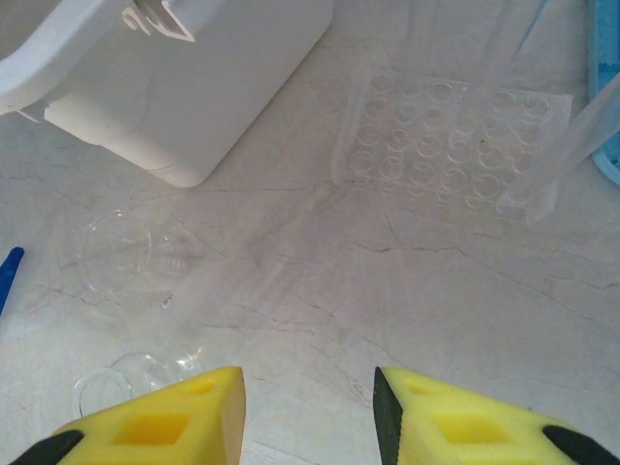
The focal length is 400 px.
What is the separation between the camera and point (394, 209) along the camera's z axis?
0.28 meters

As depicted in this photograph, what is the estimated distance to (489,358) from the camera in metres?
0.24

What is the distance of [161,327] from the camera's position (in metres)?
0.28

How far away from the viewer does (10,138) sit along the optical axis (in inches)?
13.32

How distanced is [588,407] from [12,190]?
44.2 cm

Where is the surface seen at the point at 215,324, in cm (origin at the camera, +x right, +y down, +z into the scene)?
(-6.6, 6.4, 27.4)

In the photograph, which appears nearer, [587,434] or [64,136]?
[587,434]

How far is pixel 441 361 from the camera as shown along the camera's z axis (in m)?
0.25

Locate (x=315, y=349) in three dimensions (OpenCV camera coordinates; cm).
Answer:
(0.4, 7.7, 26.1)

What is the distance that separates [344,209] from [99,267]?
0.19 m

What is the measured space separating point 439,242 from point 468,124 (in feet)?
0.25

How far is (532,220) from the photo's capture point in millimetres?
260

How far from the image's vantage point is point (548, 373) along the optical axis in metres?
0.24

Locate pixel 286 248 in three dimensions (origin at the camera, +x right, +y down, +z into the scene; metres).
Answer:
(-0.017, 0.011, 0.280)

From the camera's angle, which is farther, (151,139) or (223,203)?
(223,203)

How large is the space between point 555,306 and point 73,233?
1.136 ft

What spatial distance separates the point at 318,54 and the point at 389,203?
0.13 metres

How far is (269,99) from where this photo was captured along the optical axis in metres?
0.30

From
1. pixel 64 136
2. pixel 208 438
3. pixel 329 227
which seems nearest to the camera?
pixel 208 438

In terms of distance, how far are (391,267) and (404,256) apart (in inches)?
0.45

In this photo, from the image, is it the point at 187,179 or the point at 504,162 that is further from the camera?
the point at 187,179

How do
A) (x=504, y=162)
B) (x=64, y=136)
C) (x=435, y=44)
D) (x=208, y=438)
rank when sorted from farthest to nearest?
1. (x=64, y=136)
2. (x=435, y=44)
3. (x=504, y=162)
4. (x=208, y=438)

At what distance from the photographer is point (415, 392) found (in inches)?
2.99
